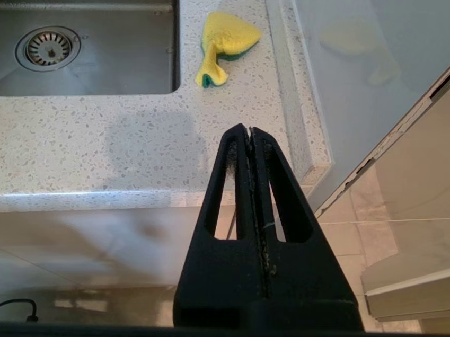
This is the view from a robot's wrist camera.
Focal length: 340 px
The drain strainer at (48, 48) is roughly 11.6 cm across.
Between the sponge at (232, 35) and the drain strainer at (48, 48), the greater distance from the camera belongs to the drain strainer.
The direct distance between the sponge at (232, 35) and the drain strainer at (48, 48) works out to 43.8 cm.
